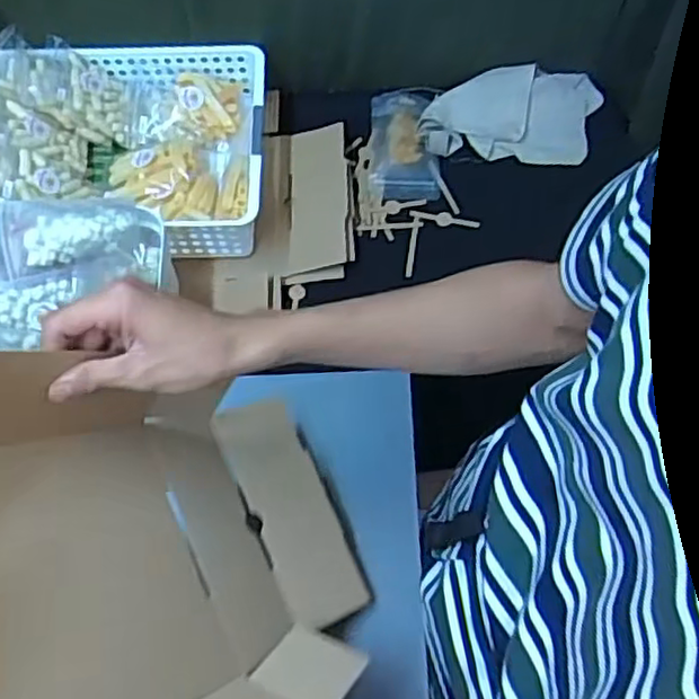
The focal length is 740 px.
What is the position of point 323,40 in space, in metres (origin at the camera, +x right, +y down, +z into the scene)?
(-0.033, -0.388, 0.933)

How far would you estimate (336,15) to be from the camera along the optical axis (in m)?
0.91

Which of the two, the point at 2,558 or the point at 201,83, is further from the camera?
the point at 201,83

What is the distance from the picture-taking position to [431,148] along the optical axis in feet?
3.05

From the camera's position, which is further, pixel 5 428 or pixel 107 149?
pixel 107 149

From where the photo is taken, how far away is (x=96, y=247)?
72.8 cm

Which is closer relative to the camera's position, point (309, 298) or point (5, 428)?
point (5, 428)

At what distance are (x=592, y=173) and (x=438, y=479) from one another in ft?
1.66

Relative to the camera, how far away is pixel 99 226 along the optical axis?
0.73m

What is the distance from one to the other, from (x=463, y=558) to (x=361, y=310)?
214 mm

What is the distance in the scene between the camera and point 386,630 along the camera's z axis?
25.35 inches

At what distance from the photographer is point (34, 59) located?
2.919ft

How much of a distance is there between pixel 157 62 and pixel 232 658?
0.71 meters

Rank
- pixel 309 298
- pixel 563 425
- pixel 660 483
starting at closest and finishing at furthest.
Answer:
pixel 660 483, pixel 563 425, pixel 309 298

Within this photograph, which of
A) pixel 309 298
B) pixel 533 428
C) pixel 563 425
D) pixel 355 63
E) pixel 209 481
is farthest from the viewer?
pixel 355 63

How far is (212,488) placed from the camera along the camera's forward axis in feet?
2.04

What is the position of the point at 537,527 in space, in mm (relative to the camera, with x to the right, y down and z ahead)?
(121, 115, 481)

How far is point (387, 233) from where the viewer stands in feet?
2.94

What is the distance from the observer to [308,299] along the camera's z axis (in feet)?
2.84

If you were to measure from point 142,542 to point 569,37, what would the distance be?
804 mm

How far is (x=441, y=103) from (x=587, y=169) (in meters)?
0.20

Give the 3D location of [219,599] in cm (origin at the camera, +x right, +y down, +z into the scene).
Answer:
(-9.8, 18.8, 56.1)

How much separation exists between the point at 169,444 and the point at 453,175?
51.7cm
